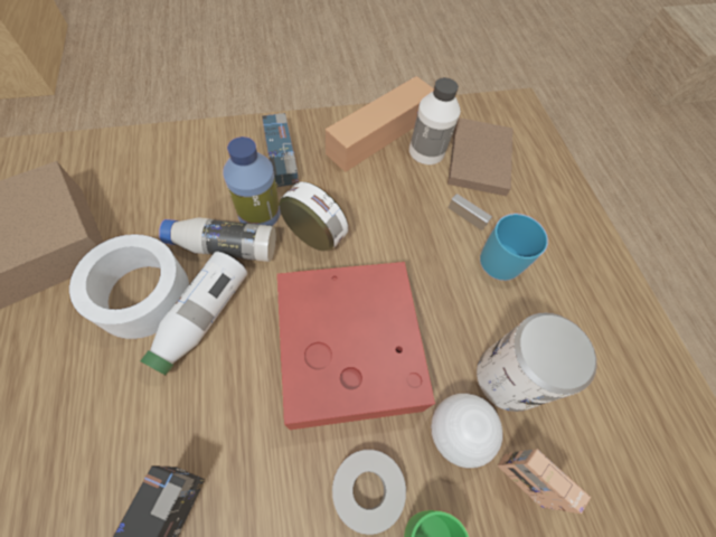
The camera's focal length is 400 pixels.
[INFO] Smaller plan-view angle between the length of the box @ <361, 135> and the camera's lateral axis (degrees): 42
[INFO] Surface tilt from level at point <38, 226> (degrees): 0
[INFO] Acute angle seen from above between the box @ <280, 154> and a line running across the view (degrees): 77
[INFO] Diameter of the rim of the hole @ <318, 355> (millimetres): 28
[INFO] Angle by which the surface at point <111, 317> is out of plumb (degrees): 89
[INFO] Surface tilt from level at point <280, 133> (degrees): 0
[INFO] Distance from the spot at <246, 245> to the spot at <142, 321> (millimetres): 135
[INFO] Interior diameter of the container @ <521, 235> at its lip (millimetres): 58
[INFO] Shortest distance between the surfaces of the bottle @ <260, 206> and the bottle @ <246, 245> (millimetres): 8
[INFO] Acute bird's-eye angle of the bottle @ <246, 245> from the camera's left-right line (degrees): 6
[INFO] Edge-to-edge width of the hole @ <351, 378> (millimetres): 22
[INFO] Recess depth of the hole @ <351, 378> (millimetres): 10
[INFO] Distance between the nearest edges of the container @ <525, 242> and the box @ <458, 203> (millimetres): 20
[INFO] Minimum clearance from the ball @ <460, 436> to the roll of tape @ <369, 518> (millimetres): 42
